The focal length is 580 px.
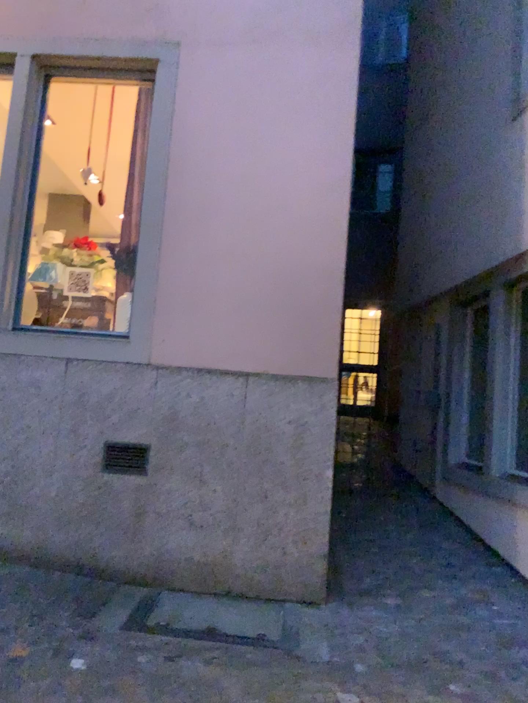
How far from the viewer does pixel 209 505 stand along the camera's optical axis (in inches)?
148

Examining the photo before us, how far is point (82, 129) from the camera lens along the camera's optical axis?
459 centimetres

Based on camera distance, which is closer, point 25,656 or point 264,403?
point 25,656

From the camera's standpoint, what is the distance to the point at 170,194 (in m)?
4.07

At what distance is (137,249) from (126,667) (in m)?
2.58

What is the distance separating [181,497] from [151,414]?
0.57 metres

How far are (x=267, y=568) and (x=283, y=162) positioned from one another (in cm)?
272

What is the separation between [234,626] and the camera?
3.19m

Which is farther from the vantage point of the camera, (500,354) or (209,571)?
(500,354)

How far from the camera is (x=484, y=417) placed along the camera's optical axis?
4.77m

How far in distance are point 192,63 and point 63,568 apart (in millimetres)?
3574

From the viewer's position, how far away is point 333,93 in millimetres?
4113

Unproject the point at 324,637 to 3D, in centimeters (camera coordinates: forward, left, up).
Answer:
(314, -33, -159)

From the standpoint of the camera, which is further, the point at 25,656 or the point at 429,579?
the point at 429,579

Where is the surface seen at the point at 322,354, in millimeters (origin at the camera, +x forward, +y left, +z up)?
(3883, -393, -69)

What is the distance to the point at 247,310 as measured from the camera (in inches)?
155

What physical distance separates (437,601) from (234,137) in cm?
337

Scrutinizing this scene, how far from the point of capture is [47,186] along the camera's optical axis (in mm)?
4488

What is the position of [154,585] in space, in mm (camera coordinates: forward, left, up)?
(3666, 687, -1522)

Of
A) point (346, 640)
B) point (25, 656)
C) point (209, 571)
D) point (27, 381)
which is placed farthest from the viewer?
point (27, 381)

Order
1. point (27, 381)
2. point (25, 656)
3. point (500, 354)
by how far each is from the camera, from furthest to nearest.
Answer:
point (500, 354) > point (27, 381) > point (25, 656)

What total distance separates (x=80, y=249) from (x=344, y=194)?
1.95m

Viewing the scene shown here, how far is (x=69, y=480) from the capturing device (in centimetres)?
382
